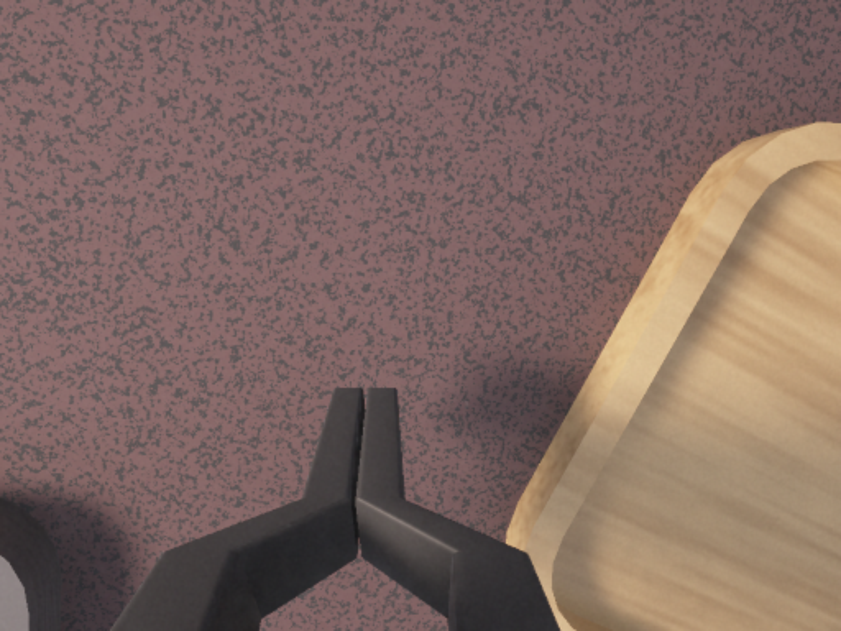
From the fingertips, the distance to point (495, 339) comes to 0.038 meters.
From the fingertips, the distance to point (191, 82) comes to 0.076 meters.
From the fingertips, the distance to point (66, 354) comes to 0.066 meters.
